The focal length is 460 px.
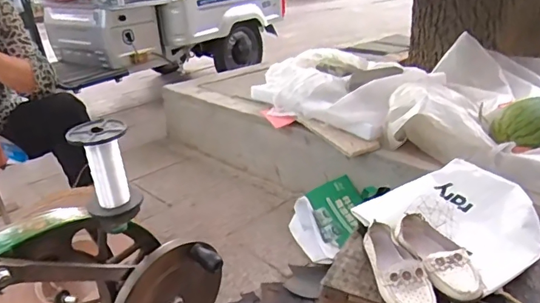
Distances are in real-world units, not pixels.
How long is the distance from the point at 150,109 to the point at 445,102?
1824 millimetres

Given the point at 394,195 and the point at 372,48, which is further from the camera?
the point at 372,48

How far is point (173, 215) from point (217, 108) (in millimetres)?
442

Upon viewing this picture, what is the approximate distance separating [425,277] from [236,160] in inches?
41.99

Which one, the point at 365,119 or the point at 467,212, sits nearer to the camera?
the point at 467,212

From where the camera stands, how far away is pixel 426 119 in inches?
43.52

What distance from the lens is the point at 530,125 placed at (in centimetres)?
107.2

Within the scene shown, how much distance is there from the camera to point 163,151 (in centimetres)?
194.8

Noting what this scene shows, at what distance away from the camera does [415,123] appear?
46.30 inches

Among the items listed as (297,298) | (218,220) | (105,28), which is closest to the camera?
(297,298)

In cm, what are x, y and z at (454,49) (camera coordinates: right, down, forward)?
(57.7, -32.0, 145.9)

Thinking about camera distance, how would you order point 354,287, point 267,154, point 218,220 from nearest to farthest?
1. point 354,287
2. point 218,220
3. point 267,154

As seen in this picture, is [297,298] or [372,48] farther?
[372,48]

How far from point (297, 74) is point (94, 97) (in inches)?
53.06

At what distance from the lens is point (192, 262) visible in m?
0.59

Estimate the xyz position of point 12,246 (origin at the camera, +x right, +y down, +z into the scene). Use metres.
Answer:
(-0.239, 0.088, 0.430)

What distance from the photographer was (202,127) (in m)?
1.86

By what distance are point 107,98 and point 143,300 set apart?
2083 mm

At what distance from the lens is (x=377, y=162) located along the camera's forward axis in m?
1.30

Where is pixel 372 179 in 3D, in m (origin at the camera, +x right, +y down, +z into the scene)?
(0.296, 0.080, 1.341)

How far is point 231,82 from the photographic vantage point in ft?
6.29

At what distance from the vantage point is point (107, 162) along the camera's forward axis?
466 millimetres

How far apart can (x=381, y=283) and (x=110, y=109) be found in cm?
198.8
